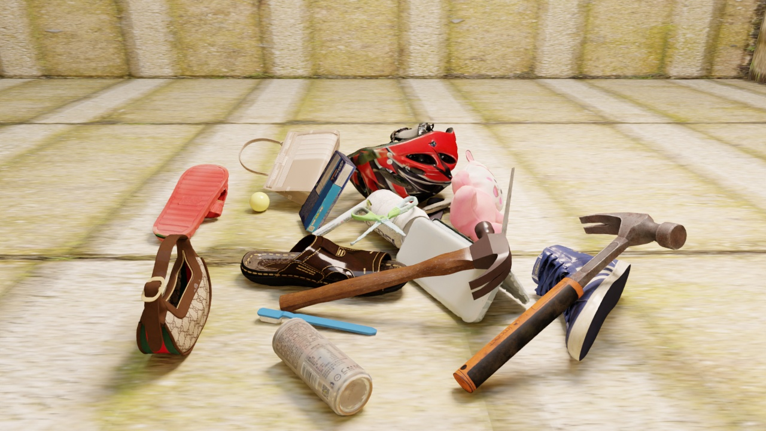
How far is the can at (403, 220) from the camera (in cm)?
98.5
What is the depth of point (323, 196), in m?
1.018
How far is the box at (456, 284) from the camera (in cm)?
83.8
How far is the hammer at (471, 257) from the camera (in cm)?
74.6
